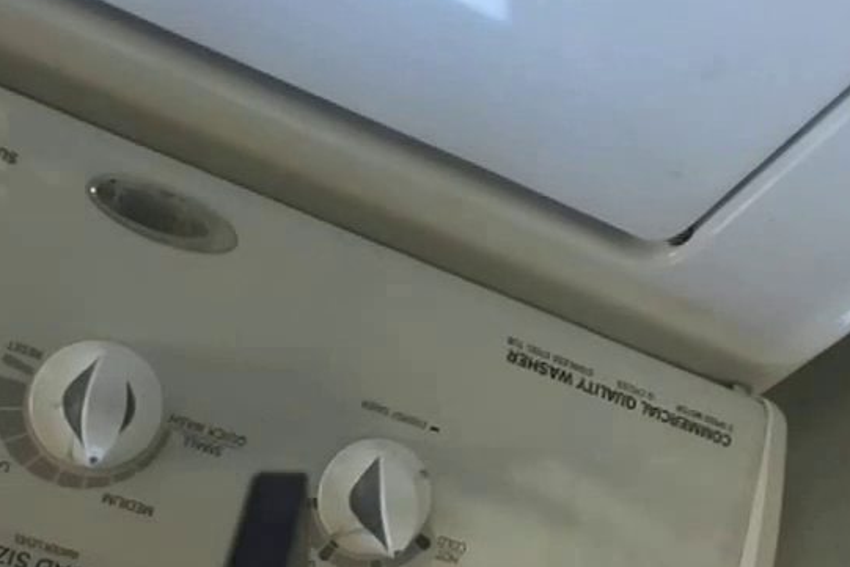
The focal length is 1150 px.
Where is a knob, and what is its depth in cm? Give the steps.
Location: (368, 489)
Edges: (367, 558), (379, 438)
Size in pixels = sqrt((379 - 367)**2 + (558 - 438)**2) = 121 px
Actual size ~ 4.0 cm
Depth = focal length * actual size / size in pixels = 1150 * 4.0 / 121 = 38.0 cm
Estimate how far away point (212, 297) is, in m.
0.37
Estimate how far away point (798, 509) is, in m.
0.55
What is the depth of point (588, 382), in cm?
42.3
